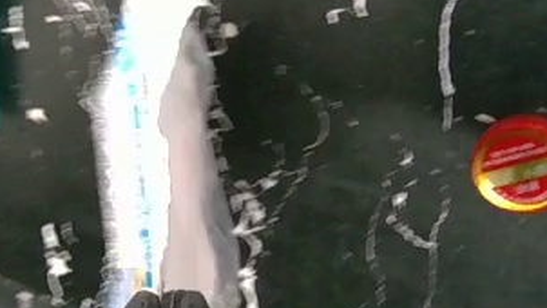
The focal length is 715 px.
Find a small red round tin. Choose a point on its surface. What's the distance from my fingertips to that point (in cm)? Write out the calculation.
Where the fingertips would meet: at (161, 303), depth ≈ 14.9 cm
Small red round tin: at (526, 162), depth ≈ 18.2 cm
Ahead = object depth - fingertip depth = 18.2 - 14.9 = 3.3 cm
Right of the fingertips ≈ 9.2 cm
Down from the fingertips ≈ -3.2 cm
Straight-line distance = sqrt(ahead^2 + right^2 + down^2) = sqrt(3.3^2 + 9.2^2 + (-3.2)^2) = 10.3 cm
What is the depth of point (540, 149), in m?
0.179
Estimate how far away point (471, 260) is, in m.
0.212
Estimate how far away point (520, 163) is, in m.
0.183
